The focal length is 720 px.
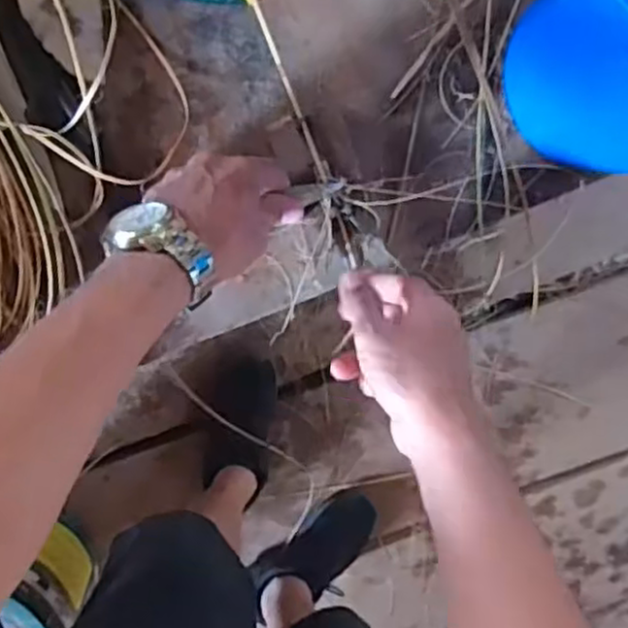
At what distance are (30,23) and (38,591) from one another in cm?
78.6

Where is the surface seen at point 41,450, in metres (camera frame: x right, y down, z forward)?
(-0.123, 0.061, 0.315)

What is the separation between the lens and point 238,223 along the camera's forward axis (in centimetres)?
44.1

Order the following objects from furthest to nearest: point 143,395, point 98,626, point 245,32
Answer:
point 143,395 → point 98,626 → point 245,32

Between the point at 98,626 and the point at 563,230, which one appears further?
the point at 563,230

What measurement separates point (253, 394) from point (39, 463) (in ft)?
3.057

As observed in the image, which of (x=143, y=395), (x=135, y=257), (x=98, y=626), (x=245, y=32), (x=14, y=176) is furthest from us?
(x=143, y=395)

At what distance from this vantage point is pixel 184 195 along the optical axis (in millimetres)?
449

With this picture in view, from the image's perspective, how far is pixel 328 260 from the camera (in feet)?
1.738

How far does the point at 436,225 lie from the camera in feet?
1.860

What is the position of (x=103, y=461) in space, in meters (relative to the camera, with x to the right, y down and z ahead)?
(-0.366, 0.254, 1.229)

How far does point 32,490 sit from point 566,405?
1.146 meters

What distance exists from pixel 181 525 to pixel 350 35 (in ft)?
1.797

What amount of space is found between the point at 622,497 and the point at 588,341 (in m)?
0.275

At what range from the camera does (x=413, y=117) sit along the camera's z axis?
0.551m

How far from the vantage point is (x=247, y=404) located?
124.6 centimetres

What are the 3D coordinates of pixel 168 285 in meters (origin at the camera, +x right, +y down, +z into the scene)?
(-0.082, -0.016, 0.395)

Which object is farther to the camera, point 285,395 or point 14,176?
point 285,395

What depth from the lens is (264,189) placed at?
508 millimetres

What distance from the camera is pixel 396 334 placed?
0.454 m

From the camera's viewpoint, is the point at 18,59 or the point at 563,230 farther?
the point at 563,230

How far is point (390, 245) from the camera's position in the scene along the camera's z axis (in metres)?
0.559

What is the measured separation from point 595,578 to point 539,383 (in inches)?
13.81
